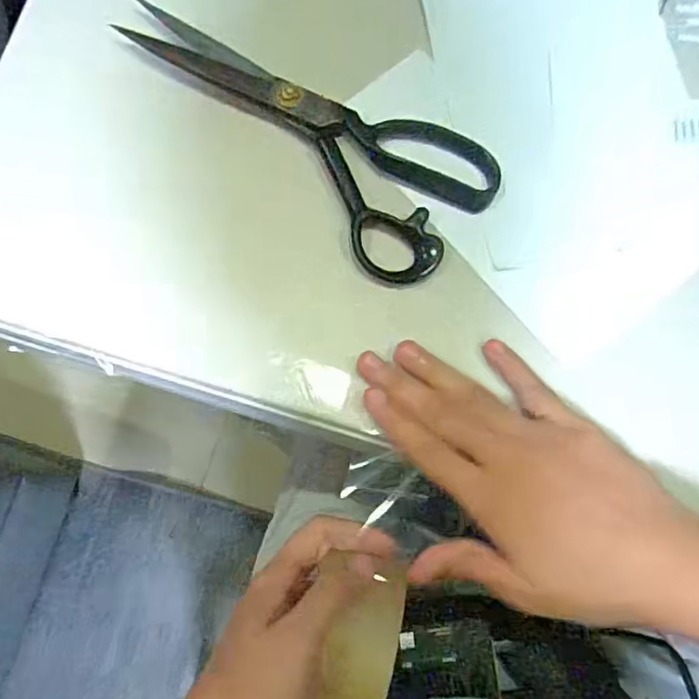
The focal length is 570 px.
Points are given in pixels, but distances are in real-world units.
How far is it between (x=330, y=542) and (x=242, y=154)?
9.47 inches

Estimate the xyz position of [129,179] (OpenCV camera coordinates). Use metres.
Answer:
(-0.142, -0.109, 0.364)

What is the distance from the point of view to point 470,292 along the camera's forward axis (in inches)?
13.55

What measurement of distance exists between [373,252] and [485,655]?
0.278 m

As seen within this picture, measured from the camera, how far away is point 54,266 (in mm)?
354

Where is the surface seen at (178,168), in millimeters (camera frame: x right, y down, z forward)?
(-110, -115, 365)

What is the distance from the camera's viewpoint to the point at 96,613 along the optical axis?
37.50 inches

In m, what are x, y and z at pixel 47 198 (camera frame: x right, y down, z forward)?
(-0.192, -0.096, 0.356)

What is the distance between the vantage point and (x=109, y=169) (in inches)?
14.25

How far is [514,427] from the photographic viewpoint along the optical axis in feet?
0.992

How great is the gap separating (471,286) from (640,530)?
154 millimetres

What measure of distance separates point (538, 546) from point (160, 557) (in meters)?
0.886

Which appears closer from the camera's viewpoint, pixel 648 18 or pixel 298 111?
pixel 298 111

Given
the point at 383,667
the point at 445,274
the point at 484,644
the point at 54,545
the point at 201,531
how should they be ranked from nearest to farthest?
1. the point at 383,667
2. the point at 445,274
3. the point at 484,644
4. the point at 54,545
5. the point at 201,531

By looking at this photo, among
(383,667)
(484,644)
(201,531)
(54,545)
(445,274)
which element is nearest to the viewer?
(383,667)

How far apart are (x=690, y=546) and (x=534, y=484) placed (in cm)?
7.3

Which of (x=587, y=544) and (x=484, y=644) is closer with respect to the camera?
(x=587, y=544)

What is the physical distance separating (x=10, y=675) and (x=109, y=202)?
86.9 cm

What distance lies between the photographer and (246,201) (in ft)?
1.192

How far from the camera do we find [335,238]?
0.349 meters

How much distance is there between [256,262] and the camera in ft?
1.187

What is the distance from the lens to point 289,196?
35.7cm

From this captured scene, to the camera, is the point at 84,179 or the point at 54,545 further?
the point at 54,545
